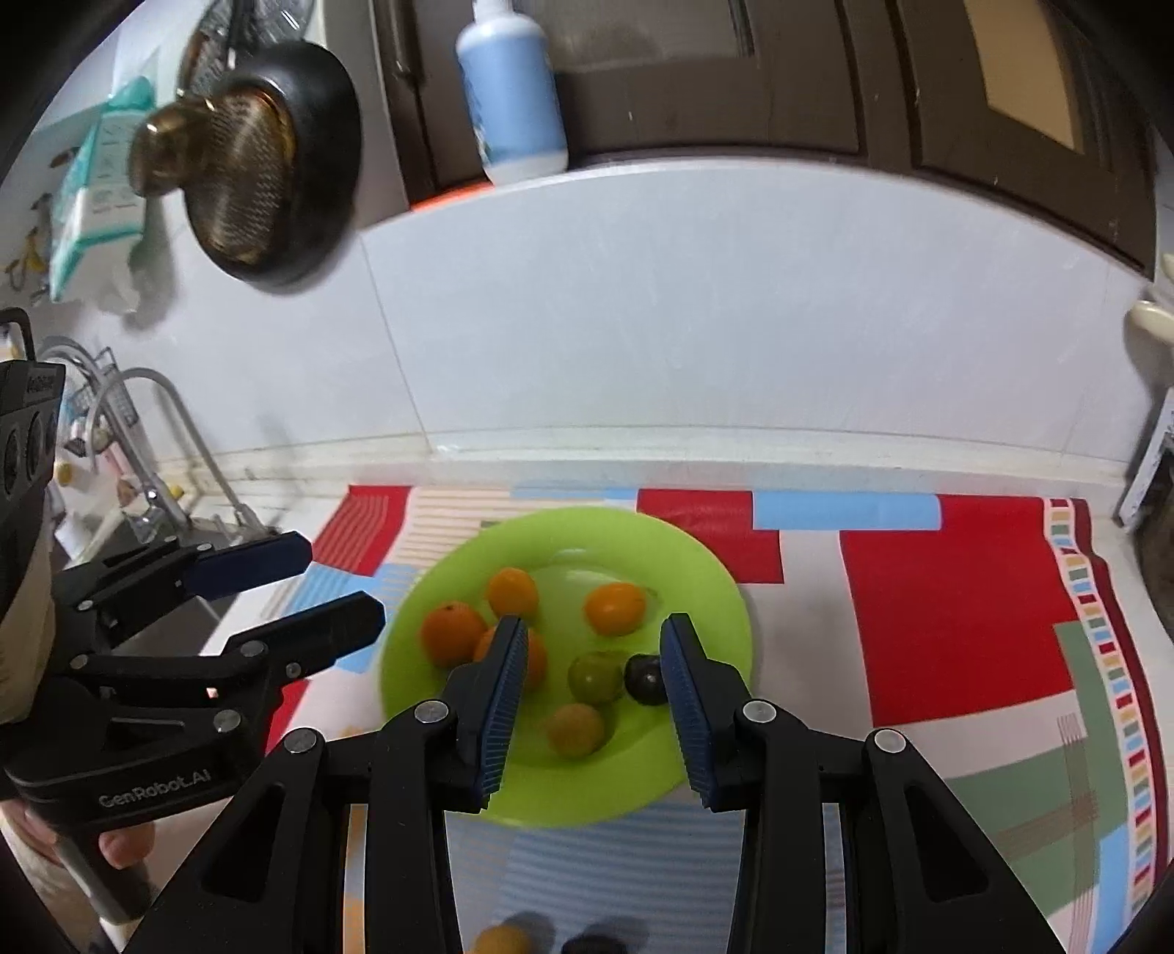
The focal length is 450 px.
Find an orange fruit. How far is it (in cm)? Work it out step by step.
Pixel: (613, 607)
Endpoints: (585, 614), (646, 604)
Size in pixels = √((646 − 585)² + (614 − 604)²) = 62 px
Real size ≈ 3.5 cm
Distance = focal length × real size / size in pixels = 450 × 3.5 / 62 = 25.4 cm
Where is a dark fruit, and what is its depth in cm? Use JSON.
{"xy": [642, 674], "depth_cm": 21.3}
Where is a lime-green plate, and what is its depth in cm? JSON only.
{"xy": [572, 551], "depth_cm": 30.9}
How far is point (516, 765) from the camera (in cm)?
19.8
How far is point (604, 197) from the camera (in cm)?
22.6
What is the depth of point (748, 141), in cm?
22.7
